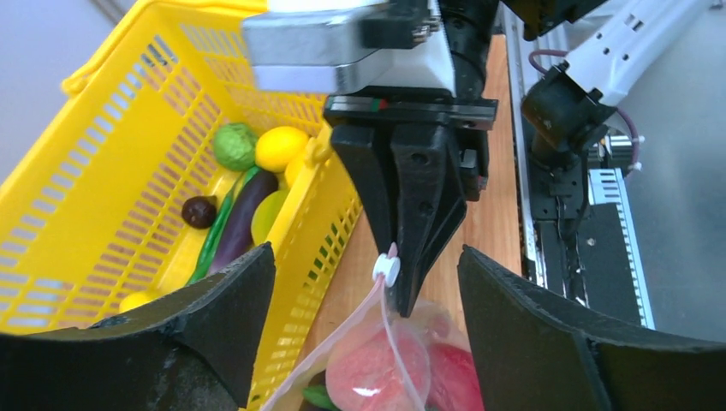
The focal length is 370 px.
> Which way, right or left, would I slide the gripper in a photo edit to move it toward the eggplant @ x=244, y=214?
Left.
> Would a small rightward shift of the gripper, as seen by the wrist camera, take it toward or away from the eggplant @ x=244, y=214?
Away from.
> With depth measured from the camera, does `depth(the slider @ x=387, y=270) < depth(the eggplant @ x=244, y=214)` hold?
Yes.
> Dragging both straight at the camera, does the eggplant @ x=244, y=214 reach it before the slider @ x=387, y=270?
No.
